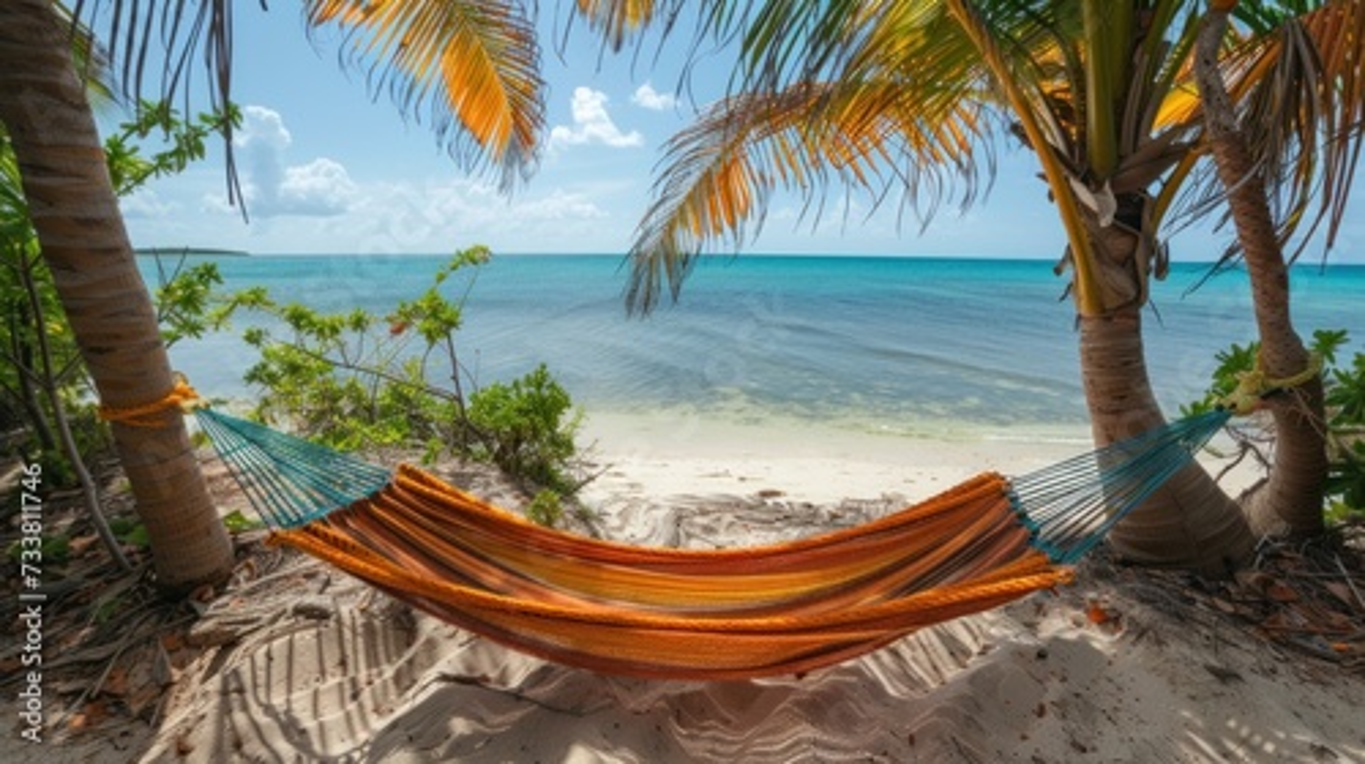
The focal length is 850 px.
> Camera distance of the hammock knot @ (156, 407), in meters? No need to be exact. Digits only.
2.4
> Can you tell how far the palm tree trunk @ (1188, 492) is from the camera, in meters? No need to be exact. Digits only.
2.8
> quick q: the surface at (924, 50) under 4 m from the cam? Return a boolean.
true
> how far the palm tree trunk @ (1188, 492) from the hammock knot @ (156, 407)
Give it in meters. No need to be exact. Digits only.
3.1
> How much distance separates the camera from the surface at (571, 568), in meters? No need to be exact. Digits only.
2.5
